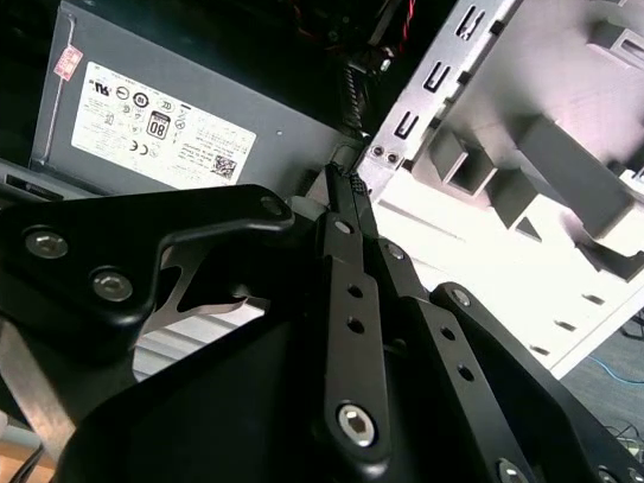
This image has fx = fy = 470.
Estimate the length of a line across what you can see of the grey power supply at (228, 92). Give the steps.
Real size ≈ 14.3 cm
Endpoints: (44, 90), (337, 94)
Apparent size = √((337 − 44)² + (94 − 90)²) = 293 px
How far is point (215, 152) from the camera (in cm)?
21.8
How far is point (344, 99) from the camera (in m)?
0.259
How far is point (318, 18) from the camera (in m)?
0.315
